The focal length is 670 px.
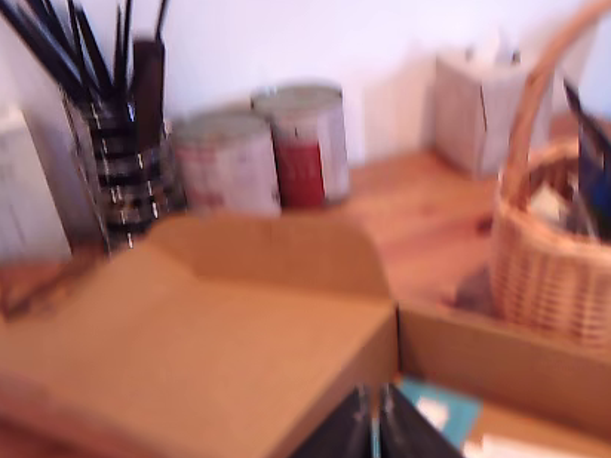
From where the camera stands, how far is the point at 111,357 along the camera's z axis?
1.541 ft

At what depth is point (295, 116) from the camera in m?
0.69

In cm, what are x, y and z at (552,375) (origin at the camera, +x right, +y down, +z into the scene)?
(15.8, 9.4, 41.8)

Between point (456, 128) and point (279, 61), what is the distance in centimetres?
22.0

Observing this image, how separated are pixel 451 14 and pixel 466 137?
152 millimetres

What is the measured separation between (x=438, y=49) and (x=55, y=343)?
556 mm

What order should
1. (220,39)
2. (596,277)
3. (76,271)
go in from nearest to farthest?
(596,277), (76,271), (220,39)

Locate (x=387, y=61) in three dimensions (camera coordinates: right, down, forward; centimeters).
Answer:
(9.8, -19.8, 80.1)

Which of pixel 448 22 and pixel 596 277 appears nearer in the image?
pixel 596 277

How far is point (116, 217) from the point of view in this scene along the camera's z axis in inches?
26.68

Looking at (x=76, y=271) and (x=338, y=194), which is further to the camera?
(x=338, y=194)

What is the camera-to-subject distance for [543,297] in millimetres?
420

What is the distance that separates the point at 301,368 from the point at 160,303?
151 mm

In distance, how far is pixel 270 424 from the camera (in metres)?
0.38

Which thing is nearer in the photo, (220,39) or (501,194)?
(501,194)

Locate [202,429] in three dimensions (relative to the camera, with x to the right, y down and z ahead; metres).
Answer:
(-0.060, 0.117, 0.391)

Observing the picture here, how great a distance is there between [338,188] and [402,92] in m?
0.17

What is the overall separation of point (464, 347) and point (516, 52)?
437 mm

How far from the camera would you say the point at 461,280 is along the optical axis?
595mm

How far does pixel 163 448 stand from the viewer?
38.1 centimetres

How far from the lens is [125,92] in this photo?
630mm

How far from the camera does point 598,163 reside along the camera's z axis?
0.45 m

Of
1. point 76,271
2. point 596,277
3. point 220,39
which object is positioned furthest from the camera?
point 220,39
